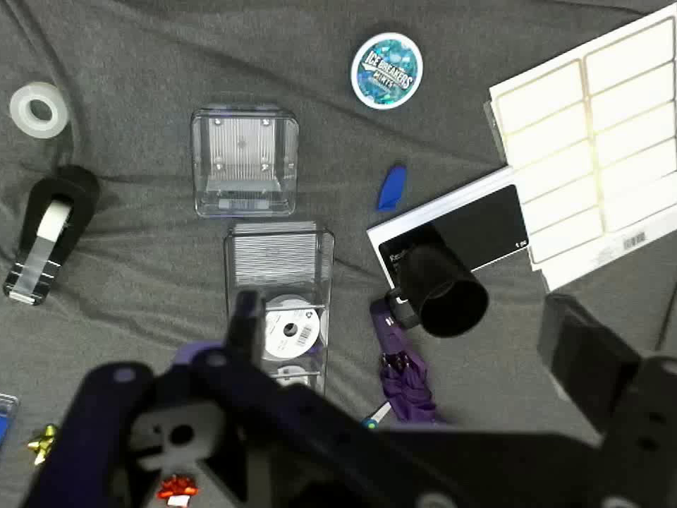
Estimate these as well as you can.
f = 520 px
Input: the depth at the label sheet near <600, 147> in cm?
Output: about 68.4cm
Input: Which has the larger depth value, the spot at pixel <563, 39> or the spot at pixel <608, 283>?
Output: the spot at pixel <608, 283>
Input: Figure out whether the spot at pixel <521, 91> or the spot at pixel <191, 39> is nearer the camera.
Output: the spot at pixel <191, 39>
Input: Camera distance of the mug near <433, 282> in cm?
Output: about 59.8cm
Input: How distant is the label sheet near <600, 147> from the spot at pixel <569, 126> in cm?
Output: about 5.9cm
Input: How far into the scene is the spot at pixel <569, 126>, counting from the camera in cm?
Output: about 66.0cm
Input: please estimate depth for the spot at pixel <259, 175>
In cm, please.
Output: about 60.5cm
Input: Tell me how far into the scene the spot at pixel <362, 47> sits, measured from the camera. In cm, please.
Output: about 54.9cm
